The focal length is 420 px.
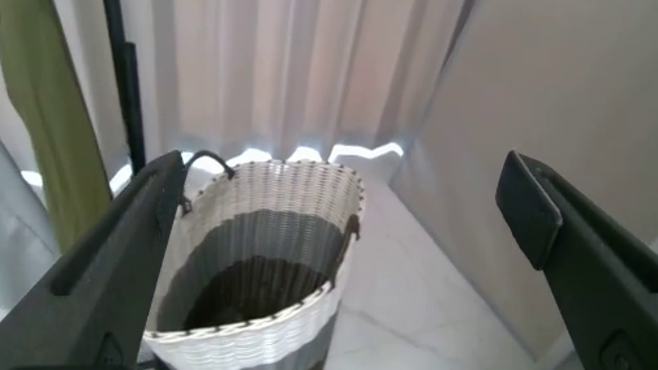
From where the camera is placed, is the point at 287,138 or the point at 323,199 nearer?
the point at 323,199

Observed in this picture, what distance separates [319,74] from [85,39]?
2.480 ft

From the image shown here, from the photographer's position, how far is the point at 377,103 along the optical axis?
167.7cm

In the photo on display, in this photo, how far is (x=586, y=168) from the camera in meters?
1.021

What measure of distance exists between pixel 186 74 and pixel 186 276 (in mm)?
767

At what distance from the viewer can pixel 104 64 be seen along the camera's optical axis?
1.202m

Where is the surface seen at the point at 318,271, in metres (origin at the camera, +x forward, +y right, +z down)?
(1.097, -0.027, 0.223)

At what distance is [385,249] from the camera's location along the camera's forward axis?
1.406 m

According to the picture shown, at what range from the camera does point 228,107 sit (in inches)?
58.58

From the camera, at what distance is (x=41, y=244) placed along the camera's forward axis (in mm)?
546

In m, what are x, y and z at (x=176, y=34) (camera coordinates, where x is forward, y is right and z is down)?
(1.246, -0.463, -0.458)

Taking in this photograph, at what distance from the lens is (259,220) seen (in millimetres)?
1015

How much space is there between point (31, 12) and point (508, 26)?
120.3cm

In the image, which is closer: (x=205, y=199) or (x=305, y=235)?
(x=205, y=199)

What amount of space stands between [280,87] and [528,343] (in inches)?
43.26

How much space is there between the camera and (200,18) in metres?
1.228

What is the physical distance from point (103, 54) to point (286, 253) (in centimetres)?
78.3

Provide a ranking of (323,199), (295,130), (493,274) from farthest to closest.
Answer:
(295,130) → (493,274) → (323,199)

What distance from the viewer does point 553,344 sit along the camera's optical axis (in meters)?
1.126

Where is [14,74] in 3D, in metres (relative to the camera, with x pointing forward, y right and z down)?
(0.378, -0.296, -0.104)

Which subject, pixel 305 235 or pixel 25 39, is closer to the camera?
pixel 25 39

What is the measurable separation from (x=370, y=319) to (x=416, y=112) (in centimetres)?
93.2

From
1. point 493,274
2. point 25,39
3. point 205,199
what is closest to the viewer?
point 25,39
